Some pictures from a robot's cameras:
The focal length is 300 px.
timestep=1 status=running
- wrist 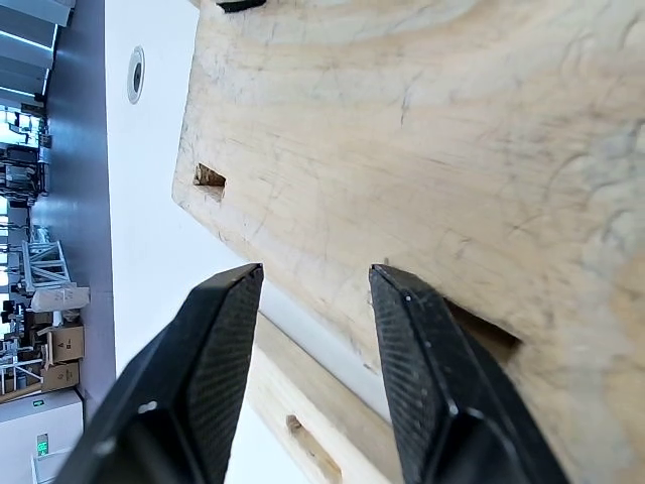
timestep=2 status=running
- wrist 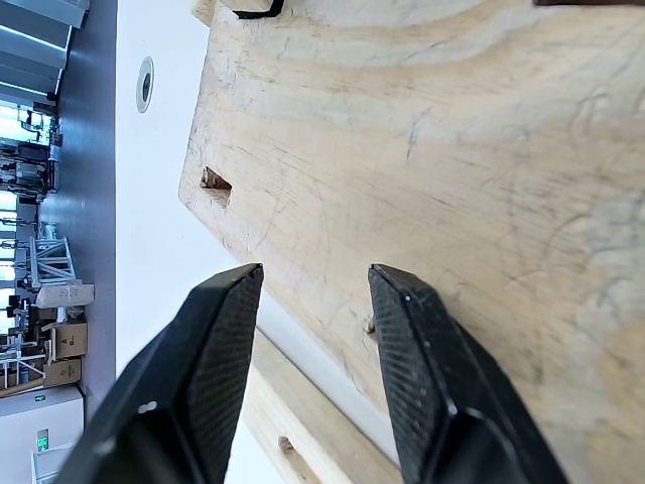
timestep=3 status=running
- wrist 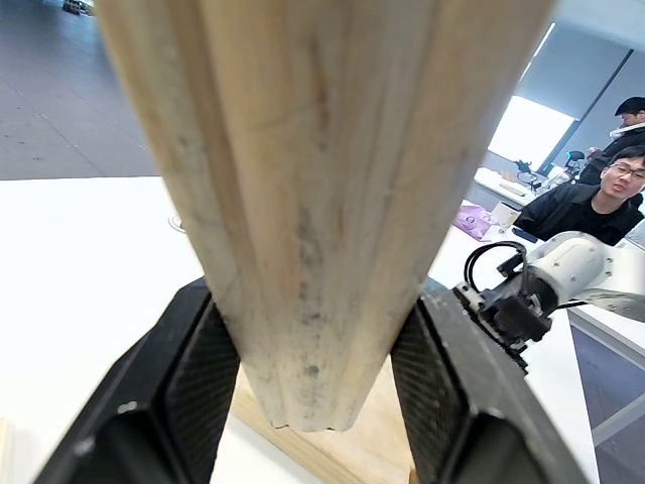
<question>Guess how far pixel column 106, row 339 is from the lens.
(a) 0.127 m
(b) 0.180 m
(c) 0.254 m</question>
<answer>c</answer>
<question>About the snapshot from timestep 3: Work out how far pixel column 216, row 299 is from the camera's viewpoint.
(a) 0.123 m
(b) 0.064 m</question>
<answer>b</answer>
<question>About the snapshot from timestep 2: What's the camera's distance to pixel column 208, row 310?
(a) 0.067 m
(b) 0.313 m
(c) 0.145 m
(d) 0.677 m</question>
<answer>a</answer>
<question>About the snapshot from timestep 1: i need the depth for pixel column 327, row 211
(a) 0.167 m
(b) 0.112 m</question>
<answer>b</answer>
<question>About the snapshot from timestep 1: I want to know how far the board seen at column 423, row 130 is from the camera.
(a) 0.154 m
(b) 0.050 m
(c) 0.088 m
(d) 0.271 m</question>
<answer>c</answer>
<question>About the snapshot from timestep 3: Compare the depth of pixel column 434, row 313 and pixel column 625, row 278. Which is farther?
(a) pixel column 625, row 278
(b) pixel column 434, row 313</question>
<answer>a</answer>
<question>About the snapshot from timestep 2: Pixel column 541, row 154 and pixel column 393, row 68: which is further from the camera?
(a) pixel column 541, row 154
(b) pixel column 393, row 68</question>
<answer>b</answer>
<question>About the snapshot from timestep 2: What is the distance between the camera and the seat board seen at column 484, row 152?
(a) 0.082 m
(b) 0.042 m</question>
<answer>a</answer>
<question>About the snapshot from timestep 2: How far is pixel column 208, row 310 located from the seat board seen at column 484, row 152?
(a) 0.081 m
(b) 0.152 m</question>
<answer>a</answer>
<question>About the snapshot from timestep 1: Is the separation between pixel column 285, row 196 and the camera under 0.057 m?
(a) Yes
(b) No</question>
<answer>b</answer>
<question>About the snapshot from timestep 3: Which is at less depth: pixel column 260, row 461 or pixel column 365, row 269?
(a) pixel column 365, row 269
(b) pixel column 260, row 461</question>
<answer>a</answer>
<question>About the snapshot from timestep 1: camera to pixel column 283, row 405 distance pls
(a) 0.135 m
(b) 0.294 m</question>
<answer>a</answer>
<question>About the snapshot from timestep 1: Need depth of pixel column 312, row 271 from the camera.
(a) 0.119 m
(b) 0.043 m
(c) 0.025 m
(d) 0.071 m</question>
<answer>a</answer>
